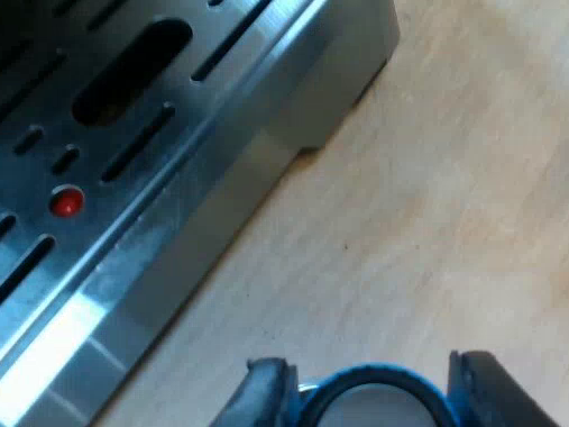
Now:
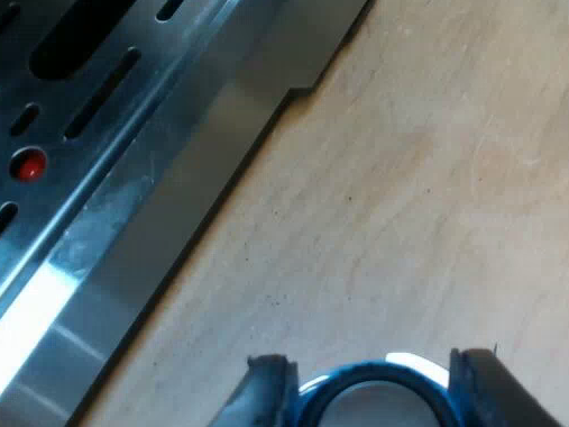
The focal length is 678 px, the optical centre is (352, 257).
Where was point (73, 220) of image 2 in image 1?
[105, 257]
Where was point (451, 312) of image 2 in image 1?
[429, 361]
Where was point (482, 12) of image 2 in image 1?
[477, 88]
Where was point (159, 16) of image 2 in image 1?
[194, 77]
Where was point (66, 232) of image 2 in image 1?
[98, 266]
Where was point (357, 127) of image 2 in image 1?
[357, 183]
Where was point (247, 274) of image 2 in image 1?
[247, 310]
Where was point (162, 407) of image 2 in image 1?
[161, 426]
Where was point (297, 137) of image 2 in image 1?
[303, 187]
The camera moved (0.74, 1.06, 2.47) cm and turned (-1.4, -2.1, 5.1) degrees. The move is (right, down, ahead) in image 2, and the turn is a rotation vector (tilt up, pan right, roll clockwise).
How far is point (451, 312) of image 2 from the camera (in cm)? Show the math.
Match in image 1: (429, 361)
Lens distortion: small
Without the rotation = (429, 361) rotated by (1.4, 2.1, -5.1) degrees = (462, 336)
Shift in y = 336 − 312 = 24 px
Pixels from centre = 336 − 257 = 79 px
Depth = (focal length × move down − pixels from centre × move ahead) ÷ shift = (678 × 1.06 − 79 × 2.47) ÷ 24 = (718.68 − 195.13) ÷ 24 = 523.55 ÷ 24 = 21.8 cm
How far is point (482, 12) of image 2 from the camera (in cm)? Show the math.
Match in image 1: (477, 88)
Lens distortion: small
Without the rotation = (477, 88) rotated by (1.4, 2.1, -5.1) degrees = (487, 57)
Shift in y = 57 − 12 = 45 px
Pixels from centre = 57 − 257 = -200 px
Depth = (focal length × move down − pixels from centre × move ahead) ÷ shift = (678 × 1.06 − (-200) × 2.47) ÷ 45 = (718.68 − (-494)) ÷ 45 = 1212.68 ÷ 45 = 26.9 cm
